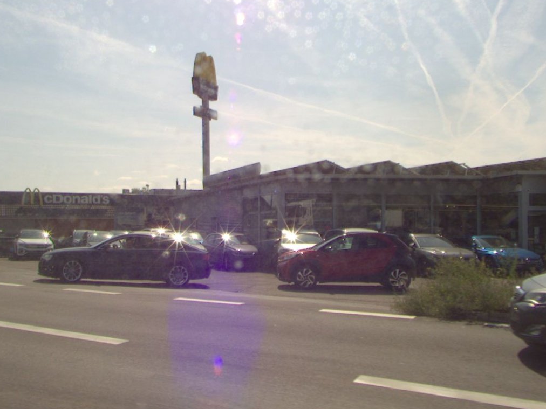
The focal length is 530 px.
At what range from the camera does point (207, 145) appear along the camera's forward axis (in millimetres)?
38566

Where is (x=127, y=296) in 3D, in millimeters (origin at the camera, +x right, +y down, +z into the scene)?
(-2854, 1740, 10152)

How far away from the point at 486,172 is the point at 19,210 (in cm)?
2927

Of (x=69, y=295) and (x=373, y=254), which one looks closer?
(x=69, y=295)

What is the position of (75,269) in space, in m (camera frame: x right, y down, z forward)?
(-5.07, 1.62, 13.19)

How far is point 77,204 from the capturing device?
125 ft

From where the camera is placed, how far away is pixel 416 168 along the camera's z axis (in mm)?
26433

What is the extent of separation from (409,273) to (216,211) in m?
15.6

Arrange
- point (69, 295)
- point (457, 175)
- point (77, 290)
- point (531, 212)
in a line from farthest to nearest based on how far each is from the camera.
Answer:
point (457, 175), point (531, 212), point (77, 290), point (69, 295)

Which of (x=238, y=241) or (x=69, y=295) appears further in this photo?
(x=238, y=241)

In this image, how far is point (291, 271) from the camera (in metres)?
14.3

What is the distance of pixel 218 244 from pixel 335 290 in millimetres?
8458

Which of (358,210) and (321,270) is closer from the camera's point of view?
(321,270)

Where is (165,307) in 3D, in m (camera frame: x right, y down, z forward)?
(-1.84, 1.70, 8.91)

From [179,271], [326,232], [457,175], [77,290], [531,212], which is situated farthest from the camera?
[457,175]

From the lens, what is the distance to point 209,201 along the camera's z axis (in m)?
29.1

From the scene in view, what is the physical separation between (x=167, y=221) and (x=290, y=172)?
11.4 metres

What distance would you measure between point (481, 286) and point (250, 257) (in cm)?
1319

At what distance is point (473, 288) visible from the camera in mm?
7965

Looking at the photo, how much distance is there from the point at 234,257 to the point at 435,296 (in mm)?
12770

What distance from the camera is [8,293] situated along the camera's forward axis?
10.4 metres

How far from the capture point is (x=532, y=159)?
24357 mm

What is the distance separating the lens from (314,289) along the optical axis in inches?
570
